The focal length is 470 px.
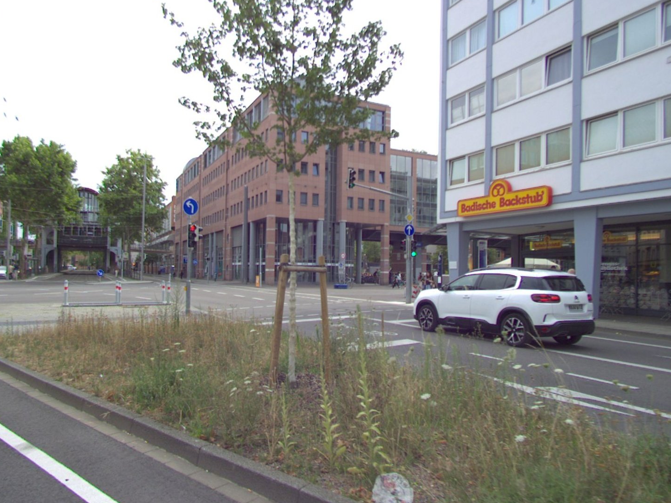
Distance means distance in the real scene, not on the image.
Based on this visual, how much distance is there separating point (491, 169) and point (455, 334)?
1051 centimetres

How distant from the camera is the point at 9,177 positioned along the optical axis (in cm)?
4486

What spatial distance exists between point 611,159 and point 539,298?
850cm

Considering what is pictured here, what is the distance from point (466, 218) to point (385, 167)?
33519mm

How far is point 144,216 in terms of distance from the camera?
173 ft

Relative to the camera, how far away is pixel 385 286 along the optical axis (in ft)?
175

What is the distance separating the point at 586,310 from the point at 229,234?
53.4m

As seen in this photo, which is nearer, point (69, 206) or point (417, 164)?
point (69, 206)

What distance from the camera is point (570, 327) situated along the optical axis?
364 inches

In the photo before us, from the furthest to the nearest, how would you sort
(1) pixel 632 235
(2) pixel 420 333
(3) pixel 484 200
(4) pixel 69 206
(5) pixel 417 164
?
(5) pixel 417 164, (4) pixel 69 206, (1) pixel 632 235, (3) pixel 484 200, (2) pixel 420 333

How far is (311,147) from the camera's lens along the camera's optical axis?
563 cm

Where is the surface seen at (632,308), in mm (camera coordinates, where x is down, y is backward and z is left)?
(1086, -9606, -5738)

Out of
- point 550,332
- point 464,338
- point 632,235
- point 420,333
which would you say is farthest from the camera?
point 632,235

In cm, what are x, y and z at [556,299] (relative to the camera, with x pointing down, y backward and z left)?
(92, -950, -428)

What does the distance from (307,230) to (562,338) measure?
139 ft

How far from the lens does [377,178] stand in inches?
2097

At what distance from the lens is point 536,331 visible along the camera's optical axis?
994 centimetres

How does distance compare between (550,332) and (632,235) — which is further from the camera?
(632,235)

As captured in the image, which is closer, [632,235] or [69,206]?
[632,235]

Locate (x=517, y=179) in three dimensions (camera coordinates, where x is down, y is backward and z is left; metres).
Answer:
(-2.74, -18.97, -7.03)

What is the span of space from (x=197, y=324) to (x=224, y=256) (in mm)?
53540

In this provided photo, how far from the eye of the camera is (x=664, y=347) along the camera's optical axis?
36.2ft

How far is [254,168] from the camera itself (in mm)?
51867
